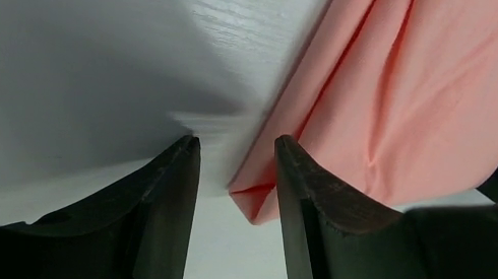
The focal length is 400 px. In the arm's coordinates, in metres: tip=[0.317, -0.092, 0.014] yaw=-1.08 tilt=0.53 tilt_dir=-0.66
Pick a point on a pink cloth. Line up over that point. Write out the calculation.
Pink cloth: pixel (438, 53)
Going straight down, the gripper lands at: (225, 128)
Gap right in the picture ≈ 0.088 m
Gap up in the picture ≈ 0.018 m
Picture right, in the arm's axes = (cos(yaw), sin(yaw)) = (cos(-1.08), sin(-1.08)) = (0.471, -0.882)
Picture up, in the arm's axes = (-sin(yaw), cos(yaw)) = (0.882, 0.471)
Move = gap right · picture right + gap up · picture up = 0.088 · (0.471, -0.882) + 0.018 · (0.882, 0.471) = (0.057, -0.069) m
New position = tip + move = (0.317, -0.092) + (0.057, -0.069) = (0.374, -0.161) m
Length of the move = √(0.057² + (-0.069)²) = 0.089 m
Lined up before the move (within 0.02 m)? 0.089 ≥ 0.02, so no
